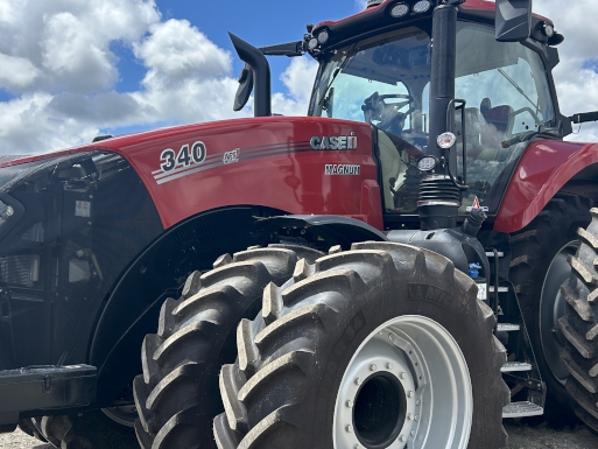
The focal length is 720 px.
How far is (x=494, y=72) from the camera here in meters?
5.07

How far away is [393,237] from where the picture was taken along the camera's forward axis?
419 centimetres

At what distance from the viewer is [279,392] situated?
2552 mm

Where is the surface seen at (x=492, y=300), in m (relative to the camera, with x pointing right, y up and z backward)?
(1.23, -0.48, -4.52)

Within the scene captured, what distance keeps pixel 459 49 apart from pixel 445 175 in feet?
3.41

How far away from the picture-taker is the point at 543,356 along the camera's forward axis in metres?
4.82

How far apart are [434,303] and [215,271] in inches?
38.2

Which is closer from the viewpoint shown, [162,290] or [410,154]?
[162,290]

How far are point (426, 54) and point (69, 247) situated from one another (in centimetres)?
270

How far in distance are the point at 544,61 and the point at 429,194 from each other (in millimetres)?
2049

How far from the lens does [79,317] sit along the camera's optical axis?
133 inches

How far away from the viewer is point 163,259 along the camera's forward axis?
145 inches

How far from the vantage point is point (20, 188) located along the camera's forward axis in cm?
329

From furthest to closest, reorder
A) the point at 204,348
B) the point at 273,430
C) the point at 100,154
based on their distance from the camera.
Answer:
the point at 100,154, the point at 204,348, the point at 273,430

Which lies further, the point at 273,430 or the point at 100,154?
the point at 100,154

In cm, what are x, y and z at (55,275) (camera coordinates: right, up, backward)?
(-112, -24, -332)

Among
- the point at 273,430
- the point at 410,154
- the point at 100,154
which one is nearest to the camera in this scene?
the point at 273,430

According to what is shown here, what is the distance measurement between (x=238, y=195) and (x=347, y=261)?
39.4 inches

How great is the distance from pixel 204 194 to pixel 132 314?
71 cm

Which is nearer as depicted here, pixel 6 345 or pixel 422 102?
pixel 6 345

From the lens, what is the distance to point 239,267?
10.2 feet

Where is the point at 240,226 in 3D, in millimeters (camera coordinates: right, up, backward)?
(-317, -14, -3927)

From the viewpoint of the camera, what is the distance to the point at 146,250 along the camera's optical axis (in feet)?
11.6
